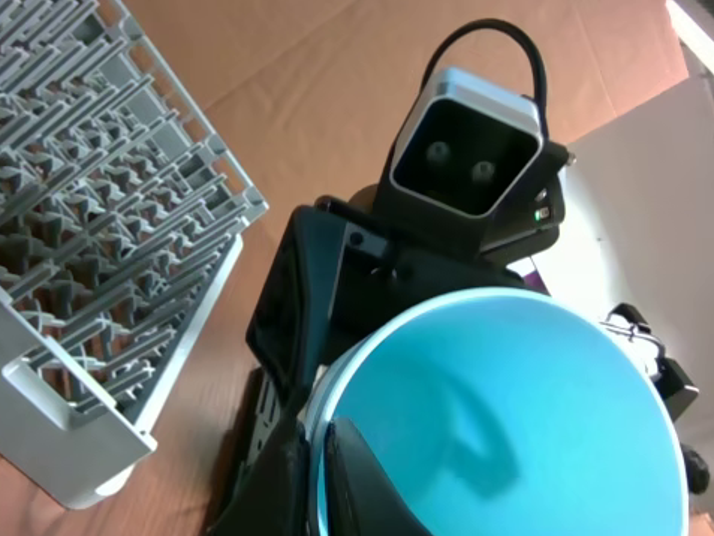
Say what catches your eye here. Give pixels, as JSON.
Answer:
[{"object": "cup", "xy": [508, 403]}]

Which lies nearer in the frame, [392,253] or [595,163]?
[392,253]

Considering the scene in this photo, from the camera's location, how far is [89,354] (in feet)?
1.442

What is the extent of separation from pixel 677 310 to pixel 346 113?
4521 millimetres

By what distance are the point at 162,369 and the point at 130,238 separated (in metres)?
0.167

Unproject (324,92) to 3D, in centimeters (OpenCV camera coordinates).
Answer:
(-6.0, -31.0, 85.7)

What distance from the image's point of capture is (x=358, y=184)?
93.7 centimetres

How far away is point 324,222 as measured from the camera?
18.4 centimetres

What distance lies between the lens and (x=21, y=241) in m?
0.399

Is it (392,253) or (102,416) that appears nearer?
(392,253)

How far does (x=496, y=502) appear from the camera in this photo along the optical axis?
0.128 m

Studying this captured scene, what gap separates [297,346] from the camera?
0.142 m

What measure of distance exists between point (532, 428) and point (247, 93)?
83.9 cm

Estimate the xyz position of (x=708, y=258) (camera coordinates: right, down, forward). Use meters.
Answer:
(2.841, -0.079, 4.162)

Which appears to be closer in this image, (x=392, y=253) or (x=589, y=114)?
(x=392, y=253)

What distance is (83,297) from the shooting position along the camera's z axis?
445mm

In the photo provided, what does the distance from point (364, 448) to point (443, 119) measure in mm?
134

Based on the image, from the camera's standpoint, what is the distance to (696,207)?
3963 millimetres
